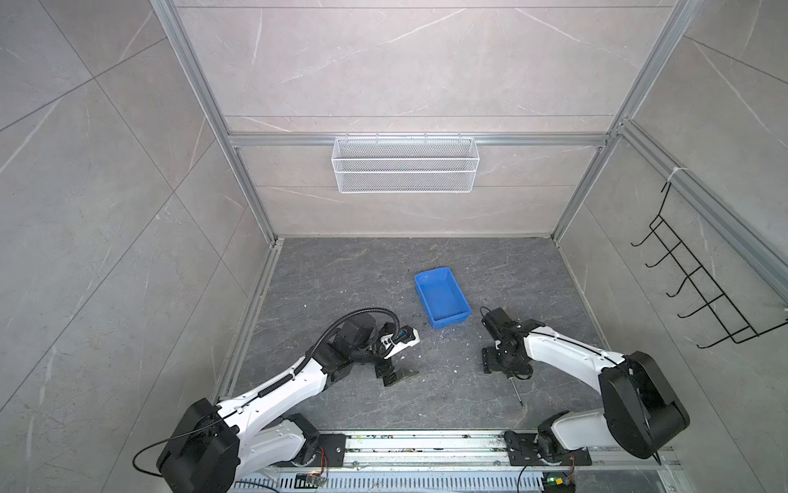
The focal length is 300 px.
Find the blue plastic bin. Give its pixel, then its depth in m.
(445, 302), 1.041 m
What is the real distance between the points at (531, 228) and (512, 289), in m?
0.340
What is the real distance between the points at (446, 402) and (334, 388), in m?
0.316
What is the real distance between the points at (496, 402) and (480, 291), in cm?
36.7
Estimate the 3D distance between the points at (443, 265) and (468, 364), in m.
0.382
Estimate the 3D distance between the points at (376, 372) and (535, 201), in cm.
87.8
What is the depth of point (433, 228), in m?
1.246
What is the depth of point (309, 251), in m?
1.189
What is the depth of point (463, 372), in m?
0.883
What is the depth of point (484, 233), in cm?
127.5
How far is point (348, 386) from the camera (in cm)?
85.5
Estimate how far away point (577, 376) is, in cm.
53.4
